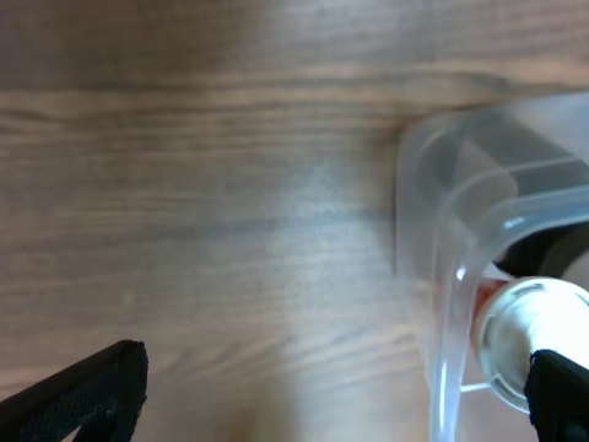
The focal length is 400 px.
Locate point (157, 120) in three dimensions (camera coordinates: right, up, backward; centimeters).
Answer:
(-5.8, 4.3, -17.6)

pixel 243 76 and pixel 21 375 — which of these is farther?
pixel 21 375

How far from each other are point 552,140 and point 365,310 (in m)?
0.141

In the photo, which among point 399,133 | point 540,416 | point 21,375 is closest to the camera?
point 540,416

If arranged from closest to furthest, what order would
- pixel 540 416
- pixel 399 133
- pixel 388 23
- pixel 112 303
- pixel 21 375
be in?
pixel 540 416
pixel 388 23
pixel 399 133
pixel 112 303
pixel 21 375

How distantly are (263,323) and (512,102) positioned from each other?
7.20 inches

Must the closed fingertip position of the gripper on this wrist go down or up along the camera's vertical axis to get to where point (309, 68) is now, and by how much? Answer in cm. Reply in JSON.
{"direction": "up", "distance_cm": 9.8}

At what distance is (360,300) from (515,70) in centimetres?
14.9

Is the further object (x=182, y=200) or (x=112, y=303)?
(x=112, y=303)

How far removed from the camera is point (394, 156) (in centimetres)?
19.0

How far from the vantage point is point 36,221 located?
20.0 cm

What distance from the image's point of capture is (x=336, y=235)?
0.214m

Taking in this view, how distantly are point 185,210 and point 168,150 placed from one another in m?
0.032

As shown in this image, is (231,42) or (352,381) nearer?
(231,42)

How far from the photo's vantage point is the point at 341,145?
0.609 ft

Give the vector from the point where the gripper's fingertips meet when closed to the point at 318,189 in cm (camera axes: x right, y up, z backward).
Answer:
(0.3, 4.9, -10.3)

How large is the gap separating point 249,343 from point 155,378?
6.9 cm

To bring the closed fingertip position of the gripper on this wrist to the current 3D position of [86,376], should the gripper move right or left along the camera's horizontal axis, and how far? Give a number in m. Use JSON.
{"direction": "left", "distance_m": 0.047}

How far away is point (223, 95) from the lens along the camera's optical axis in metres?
0.171

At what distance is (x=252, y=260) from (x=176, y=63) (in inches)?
4.11

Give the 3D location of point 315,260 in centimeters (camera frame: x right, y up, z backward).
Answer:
(1.2, -2.2, -22.3)

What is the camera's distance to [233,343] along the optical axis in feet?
0.837

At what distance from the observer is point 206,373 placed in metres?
0.270

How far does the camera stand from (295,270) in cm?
22.6

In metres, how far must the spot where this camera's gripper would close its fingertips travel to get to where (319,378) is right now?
0.202

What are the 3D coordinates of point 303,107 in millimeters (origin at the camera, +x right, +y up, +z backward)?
(4, 50, -175)

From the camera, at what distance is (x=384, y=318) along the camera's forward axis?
25.2cm
